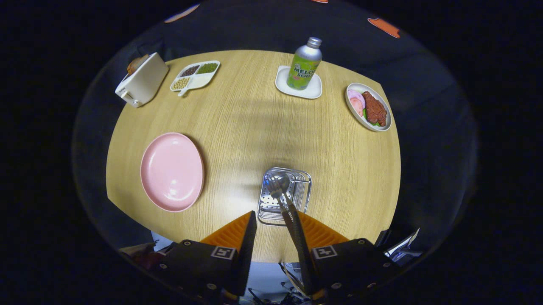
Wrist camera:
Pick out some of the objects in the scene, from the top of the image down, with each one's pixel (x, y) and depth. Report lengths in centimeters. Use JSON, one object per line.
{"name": "green soda bottle", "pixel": [307, 58], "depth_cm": 20.5}
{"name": "white divided dish", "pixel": [196, 81], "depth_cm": 30.2}
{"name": "white oval food bowl", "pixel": [361, 87], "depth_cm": 34.4}
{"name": "white divided dish", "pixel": [314, 89], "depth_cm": 33.7}
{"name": "pink oval plate", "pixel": [172, 173], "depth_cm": 26.3}

